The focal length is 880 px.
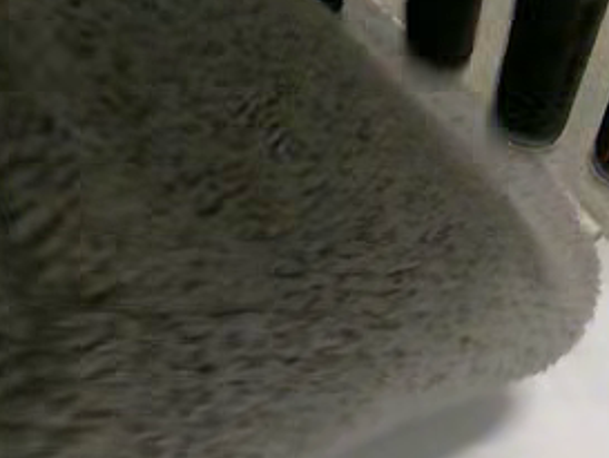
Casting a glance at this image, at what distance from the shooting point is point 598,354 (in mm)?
353

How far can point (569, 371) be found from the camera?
304mm

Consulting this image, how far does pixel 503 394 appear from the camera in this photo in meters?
0.246

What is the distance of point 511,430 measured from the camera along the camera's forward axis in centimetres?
23.2

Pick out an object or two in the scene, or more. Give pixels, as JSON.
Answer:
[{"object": "fuzzy cloth", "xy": [161, 251]}]
